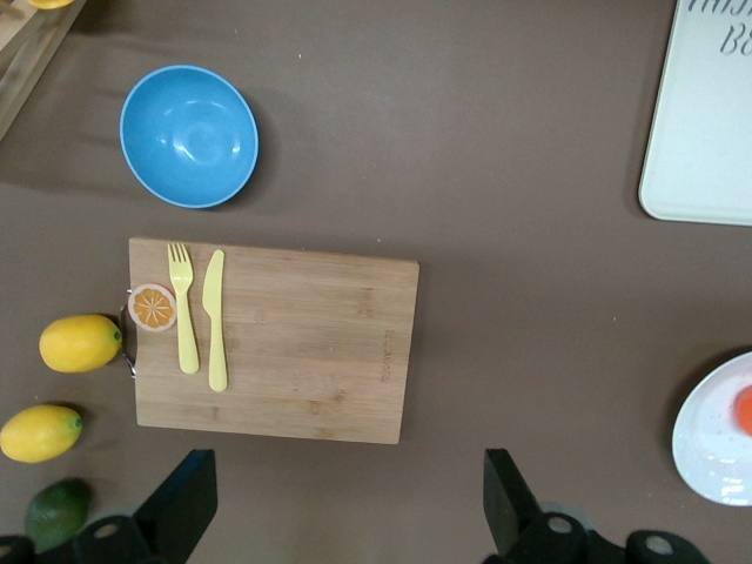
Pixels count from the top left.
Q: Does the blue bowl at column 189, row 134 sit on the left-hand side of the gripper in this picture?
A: Yes
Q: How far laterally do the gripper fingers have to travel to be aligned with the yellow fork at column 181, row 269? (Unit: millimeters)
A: It's 214 millimeters to the left.
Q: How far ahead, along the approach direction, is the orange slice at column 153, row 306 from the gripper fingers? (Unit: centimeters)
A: 36.1 centimeters more.
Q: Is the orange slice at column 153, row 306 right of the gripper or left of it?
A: Left!
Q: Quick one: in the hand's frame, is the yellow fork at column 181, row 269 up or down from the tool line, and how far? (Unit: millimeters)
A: It's 51 millimeters up.
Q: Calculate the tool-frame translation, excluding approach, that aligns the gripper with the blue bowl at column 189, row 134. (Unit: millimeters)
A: Shift 192 millimeters to the left and 196 millimeters up.
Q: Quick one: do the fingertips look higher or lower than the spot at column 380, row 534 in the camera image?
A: The fingertips are higher in the camera image.
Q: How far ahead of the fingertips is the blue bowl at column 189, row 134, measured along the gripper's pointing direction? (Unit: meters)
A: The blue bowl at column 189, row 134: 0.334 meters.
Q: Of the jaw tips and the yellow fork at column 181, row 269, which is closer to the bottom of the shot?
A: The jaw tips are nearer the bottom of the shot than the yellow fork at column 181, row 269.
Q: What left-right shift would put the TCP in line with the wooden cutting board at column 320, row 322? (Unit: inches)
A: Probably 2.4 inches to the left.
